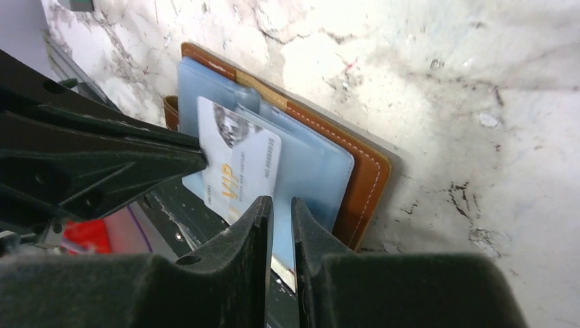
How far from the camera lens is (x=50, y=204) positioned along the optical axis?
6.07 inches

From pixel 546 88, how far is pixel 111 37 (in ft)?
1.124

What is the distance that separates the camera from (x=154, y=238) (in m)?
0.398

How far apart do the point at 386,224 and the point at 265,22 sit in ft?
0.355

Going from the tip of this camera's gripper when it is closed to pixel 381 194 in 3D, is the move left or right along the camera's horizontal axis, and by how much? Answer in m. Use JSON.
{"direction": "right", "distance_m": 0.041}

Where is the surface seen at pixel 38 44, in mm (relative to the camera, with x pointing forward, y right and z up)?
(517, -447, 213)

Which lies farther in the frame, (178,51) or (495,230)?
(178,51)

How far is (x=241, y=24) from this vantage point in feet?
0.498

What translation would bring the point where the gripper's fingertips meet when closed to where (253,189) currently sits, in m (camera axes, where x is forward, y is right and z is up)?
(0.014, -0.016, 0.006)

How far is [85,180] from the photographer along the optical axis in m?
0.161

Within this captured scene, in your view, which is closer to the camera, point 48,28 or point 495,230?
point 495,230

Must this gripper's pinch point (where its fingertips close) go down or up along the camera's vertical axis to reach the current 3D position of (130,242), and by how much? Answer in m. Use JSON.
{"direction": "down", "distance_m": 0.116}

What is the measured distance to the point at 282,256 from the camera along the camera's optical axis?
174mm

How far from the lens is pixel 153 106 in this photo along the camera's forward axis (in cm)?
26.7

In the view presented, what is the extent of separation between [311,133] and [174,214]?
0.775 feet

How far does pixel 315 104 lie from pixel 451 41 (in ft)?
0.195

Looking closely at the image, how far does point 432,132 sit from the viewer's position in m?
0.102

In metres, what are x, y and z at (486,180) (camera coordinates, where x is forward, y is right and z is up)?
(0.094, 0.062, -0.005)

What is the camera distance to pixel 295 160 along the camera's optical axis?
13.7 centimetres

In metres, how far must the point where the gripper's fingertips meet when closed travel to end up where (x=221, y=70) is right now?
0.081

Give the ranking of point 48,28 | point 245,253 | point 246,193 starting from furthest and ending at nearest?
point 48,28
point 246,193
point 245,253

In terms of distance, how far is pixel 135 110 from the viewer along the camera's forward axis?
1.005 ft

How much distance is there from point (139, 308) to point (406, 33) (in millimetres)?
104

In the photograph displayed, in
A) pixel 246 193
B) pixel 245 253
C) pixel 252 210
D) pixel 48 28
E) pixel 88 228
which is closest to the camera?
pixel 245 253

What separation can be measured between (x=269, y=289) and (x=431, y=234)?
14.3 centimetres

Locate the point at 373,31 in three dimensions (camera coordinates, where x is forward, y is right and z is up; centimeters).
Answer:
(10.5, 2.9, 4.8)

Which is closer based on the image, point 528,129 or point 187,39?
point 528,129
